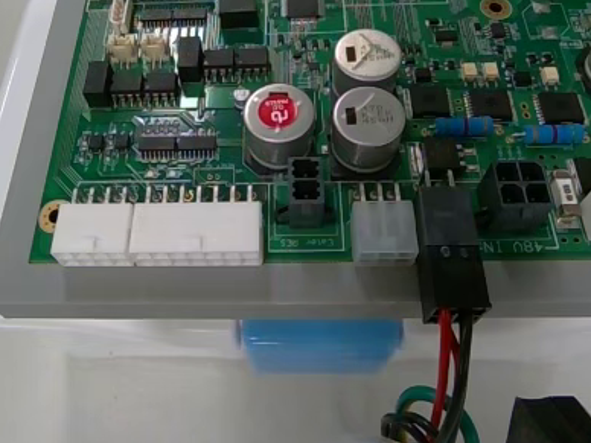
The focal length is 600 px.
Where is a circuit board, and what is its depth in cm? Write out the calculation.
Location: (512, 52)
Edge pixels: (70, 78), (581, 72)
Size in pixels = sqrt((581 - 70)^2 + (78 - 72)^2) = 511 px
Real size: about 15.0 cm
Distance = focal length * real size / size in pixels = 600 * 15.0 / 511 = 17.6 cm
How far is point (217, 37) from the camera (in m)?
0.186
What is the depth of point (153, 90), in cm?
17.2
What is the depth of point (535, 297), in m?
0.140
